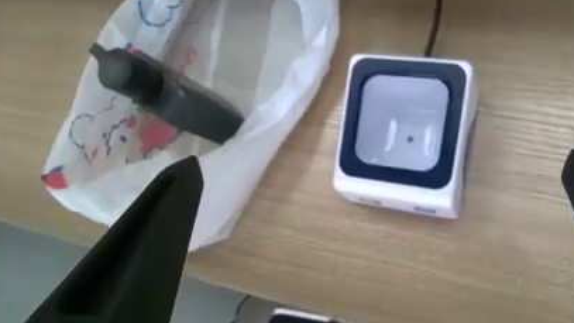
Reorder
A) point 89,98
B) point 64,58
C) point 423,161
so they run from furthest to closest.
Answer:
point 64,58, point 89,98, point 423,161

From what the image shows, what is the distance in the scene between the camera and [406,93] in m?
0.331

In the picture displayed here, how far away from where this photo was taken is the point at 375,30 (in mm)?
422

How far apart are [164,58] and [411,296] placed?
335 mm

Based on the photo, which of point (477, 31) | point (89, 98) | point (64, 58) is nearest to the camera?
point (477, 31)

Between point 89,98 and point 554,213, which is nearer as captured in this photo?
point 554,213

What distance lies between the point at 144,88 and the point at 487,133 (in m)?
0.273

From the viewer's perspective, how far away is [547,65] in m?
0.354

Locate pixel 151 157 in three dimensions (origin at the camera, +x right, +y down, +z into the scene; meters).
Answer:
(-0.136, -0.003, 0.496)

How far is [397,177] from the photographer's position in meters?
0.329

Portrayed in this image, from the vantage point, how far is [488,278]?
34.1cm

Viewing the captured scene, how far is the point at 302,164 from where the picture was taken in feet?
1.401

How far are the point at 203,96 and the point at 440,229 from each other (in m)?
0.225

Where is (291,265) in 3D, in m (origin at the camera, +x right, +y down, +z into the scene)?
(0.006, 0.094, 0.413)

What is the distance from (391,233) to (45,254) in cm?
147.3

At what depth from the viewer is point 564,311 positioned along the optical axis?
1.032ft

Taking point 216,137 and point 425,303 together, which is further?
point 216,137

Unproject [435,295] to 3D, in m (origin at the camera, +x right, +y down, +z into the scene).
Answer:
(0.121, 0.109, 0.356)

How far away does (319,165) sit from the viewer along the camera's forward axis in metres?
0.420

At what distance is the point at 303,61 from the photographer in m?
0.402

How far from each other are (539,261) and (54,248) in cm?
154.7

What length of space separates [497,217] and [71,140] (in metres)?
0.375

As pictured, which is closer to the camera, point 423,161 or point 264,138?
point 423,161
